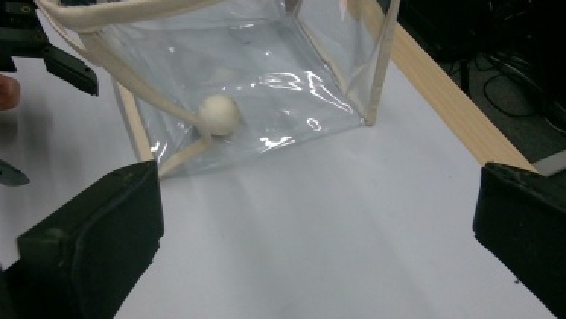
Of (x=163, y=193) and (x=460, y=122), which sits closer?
(x=163, y=193)

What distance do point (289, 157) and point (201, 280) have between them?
0.14m

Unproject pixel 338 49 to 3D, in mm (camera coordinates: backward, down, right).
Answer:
(-441, -149, 75)

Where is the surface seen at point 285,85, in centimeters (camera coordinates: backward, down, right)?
(-38.9, -8.7, 0.3)

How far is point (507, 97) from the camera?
1412mm

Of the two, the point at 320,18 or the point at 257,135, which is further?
the point at 320,18

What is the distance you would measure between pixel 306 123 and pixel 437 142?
0.15 meters

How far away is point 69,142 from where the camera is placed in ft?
1.00

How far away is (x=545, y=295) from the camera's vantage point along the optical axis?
71 millimetres

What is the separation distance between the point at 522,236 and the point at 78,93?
379 millimetres

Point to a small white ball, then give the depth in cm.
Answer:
(219, 113), 31.0 cm

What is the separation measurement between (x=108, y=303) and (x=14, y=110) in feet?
1.11

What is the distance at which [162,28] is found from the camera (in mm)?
409

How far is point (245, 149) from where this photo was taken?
0.33 metres

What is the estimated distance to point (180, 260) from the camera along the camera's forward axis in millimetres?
264

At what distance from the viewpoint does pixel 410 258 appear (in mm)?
294

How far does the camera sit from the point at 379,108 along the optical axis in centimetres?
39.4
